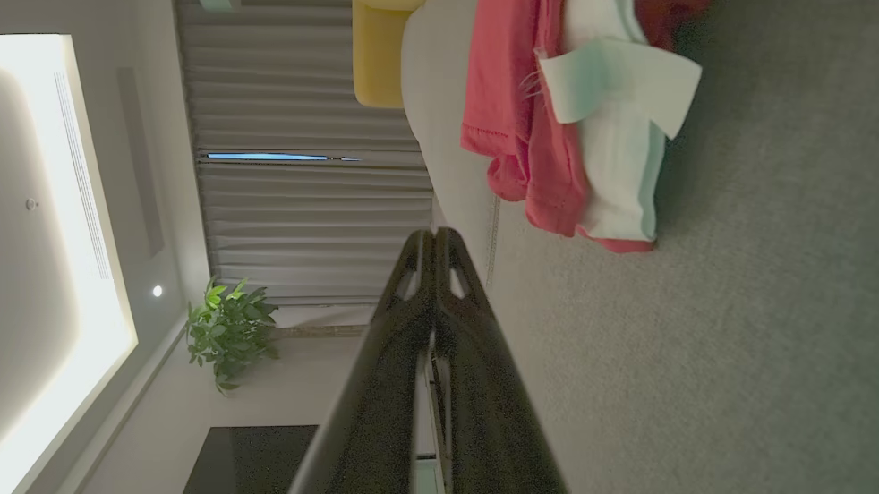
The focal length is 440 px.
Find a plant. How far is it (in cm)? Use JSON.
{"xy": [232, 322], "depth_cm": 333.8}
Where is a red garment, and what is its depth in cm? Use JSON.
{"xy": [514, 132], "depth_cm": 23.6}
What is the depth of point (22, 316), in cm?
235.2
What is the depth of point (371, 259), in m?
4.17
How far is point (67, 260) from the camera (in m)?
2.69
